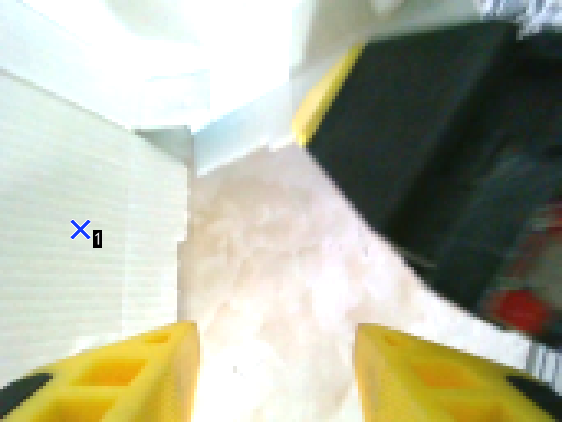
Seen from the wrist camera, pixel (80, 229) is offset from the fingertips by 2.9 in left.
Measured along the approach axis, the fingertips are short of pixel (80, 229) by 1.7 in.
